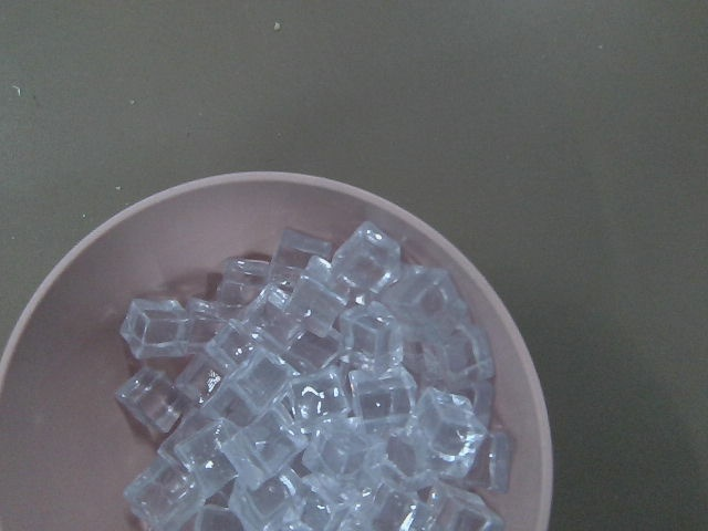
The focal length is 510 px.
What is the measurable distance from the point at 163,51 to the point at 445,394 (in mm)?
242

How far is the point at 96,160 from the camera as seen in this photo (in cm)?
29.1

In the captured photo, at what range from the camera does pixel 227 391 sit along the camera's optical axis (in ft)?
0.725

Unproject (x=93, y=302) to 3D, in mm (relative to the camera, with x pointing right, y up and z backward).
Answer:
(-108, -14, -213)

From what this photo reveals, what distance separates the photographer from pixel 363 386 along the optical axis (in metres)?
0.215

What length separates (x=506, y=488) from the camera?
19.9cm

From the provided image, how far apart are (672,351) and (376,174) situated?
0.180m

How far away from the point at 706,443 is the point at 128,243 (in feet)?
0.964

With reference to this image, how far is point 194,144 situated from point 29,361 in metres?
0.144

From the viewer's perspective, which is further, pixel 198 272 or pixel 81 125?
pixel 81 125

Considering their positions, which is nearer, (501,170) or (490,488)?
(490,488)

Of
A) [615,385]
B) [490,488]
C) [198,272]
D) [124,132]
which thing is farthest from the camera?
[124,132]

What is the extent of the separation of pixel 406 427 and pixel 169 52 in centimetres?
24.1

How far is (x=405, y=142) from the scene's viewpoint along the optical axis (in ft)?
0.922

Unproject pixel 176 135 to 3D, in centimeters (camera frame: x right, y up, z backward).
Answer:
(-10.0, 7.5, -28.9)

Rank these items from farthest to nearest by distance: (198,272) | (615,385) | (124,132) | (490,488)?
(124,132) → (615,385) → (198,272) → (490,488)

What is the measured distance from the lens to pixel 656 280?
0.269 meters

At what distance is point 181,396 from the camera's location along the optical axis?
0.231m

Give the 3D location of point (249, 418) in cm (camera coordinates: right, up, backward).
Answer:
(-4.4, -6.3, -21.5)

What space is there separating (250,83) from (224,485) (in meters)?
0.207

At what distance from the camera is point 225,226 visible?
0.734 ft

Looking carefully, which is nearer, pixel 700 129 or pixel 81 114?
pixel 700 129

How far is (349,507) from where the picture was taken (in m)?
0.204
